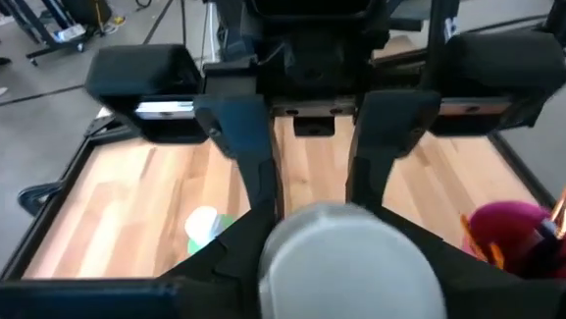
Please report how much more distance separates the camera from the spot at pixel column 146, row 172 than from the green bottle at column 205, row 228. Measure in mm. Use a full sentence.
Taking the green bottle at column 205, row 228 as the reference, the spot at pixel column 146, row 172 is farther away by 327 millimetres.
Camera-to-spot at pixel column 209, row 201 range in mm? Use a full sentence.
Relative to the camera, the spot at pixel column 209, row 201 sits at a depth of 509 millimetres.
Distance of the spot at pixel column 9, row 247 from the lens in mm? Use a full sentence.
From the look of it, the spot at pixel column 9, row 247 is 1730 millimetres from the camera.
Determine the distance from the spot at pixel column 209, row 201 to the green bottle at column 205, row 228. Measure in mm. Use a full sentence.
Measured point to point, the spot at pixel column 209, row 201 and the green bottle at column 205, row 228 are 247 millimetres apart.
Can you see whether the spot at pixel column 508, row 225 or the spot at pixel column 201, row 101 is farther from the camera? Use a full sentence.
Of the pair the spot at pixel column 508, row 225 and the spot at pixel column 201, row 101, the one farther out is the spot at pixel column 508, row 225.
